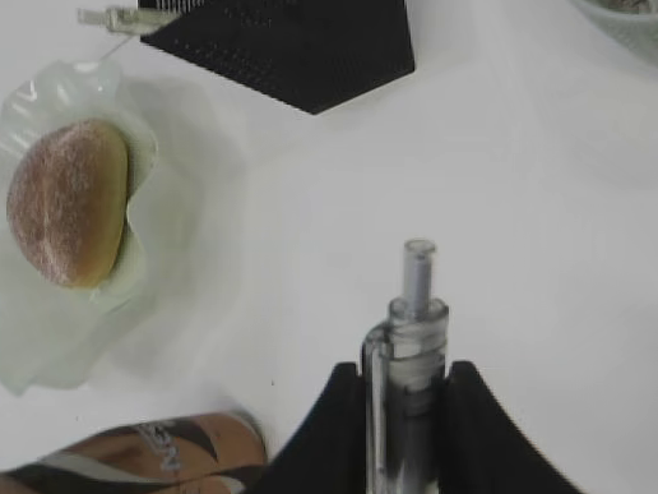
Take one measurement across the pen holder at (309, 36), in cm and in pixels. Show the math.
True size ≈ 12.7 cm
Opposite edges: (142, 40), (409, 40)
Size in pixels = 409 - 142 = 267 px
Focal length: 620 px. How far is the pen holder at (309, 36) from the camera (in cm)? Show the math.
Depth = focal length × true size / size in pixels = 620 × 12.7 / 267 = 29.5 cm
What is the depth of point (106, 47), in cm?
47.9
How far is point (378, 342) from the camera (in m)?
0.109
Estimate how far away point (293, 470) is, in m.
0.081
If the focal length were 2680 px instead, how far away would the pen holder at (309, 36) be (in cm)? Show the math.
Depth = focal length × true size / size in pixels = 2680 × 12.7 / 267 = 127.5 cm
